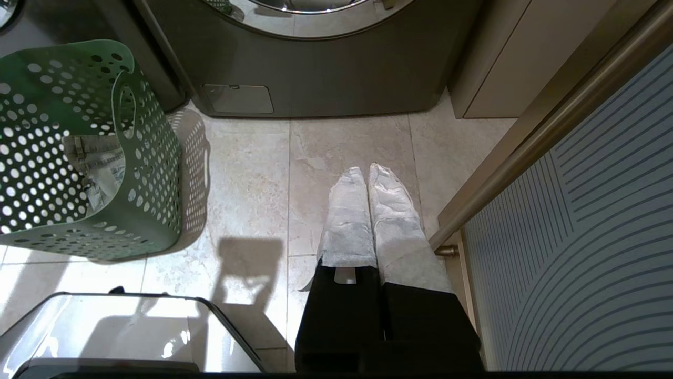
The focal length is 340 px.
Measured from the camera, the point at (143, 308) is 20 in away.
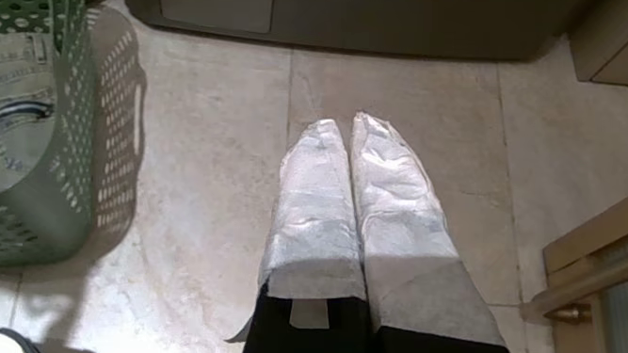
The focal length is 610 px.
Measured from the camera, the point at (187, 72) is 36 in away.
